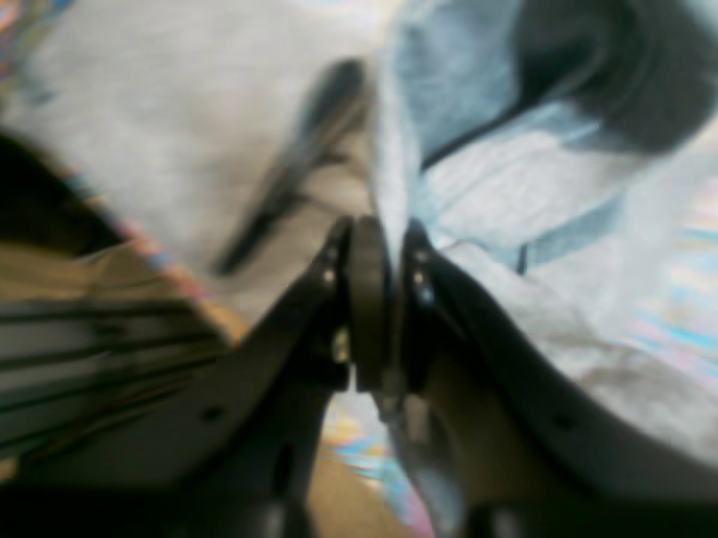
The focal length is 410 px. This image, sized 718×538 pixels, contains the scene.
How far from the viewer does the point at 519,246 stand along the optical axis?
0.593 ft

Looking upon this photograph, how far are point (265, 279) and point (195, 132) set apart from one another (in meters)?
0.100

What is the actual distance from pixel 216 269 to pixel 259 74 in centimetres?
11.8

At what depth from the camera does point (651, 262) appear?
0.184 m

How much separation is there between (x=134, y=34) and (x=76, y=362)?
0.205 meters

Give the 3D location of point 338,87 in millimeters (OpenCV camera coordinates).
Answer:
(-11, -103, 233)

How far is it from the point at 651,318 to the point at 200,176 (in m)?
0.253

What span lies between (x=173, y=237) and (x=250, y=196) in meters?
0.055

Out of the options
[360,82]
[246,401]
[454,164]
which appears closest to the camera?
[246,401]

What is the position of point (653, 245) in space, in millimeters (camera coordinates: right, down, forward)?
(139, -11, 185)

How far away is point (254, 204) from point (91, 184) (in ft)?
0.378

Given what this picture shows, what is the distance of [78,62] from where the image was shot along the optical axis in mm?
280

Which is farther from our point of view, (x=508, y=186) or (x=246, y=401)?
(x=508, y=186)

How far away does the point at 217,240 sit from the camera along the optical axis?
24.7cm

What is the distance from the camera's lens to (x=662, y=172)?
0.186 metres

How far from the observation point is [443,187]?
0.175 meters

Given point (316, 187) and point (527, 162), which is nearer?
point (527, 162)

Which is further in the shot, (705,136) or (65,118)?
(65,118)

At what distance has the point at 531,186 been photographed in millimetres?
177

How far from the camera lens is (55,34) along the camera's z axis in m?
0.287

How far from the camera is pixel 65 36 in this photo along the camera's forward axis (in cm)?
28.5

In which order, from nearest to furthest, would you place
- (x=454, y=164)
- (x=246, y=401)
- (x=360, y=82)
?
(x=246, y=401) < (x=454, y=164) < (x=360, y=82)

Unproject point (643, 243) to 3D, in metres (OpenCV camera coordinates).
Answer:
(0.135, -0.012, 0.186)
